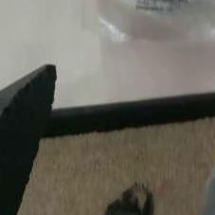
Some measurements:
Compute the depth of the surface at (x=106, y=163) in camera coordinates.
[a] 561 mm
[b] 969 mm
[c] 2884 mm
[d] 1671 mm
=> [a]
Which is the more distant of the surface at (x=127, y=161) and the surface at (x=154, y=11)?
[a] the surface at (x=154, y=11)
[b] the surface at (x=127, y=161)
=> [b]
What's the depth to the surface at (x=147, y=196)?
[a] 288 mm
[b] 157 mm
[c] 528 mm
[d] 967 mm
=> [c]
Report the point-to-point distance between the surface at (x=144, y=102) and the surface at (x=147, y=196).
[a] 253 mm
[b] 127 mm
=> [b]
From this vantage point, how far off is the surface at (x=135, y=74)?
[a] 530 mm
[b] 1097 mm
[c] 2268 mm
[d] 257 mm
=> [a]
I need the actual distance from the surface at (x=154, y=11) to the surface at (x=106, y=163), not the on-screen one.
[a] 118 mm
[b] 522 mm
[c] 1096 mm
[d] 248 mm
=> [d]
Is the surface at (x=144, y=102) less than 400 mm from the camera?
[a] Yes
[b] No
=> [b]
